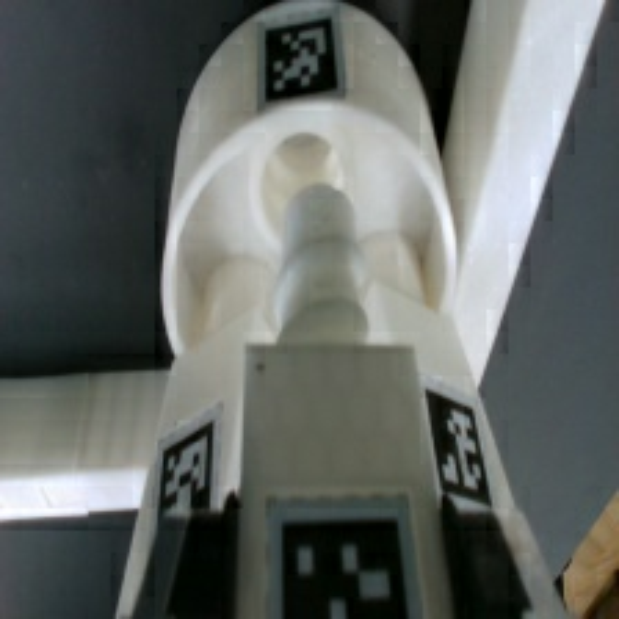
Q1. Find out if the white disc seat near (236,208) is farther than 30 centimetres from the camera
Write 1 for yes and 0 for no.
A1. 0

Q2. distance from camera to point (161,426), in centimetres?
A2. 15.0 centimetres.

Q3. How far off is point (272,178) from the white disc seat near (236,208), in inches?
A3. 0.7 inches.

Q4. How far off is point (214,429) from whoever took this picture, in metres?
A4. 0.140 metres.

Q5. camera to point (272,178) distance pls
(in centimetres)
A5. 14.7 centimetres.

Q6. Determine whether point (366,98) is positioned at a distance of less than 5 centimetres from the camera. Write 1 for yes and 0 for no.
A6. 0

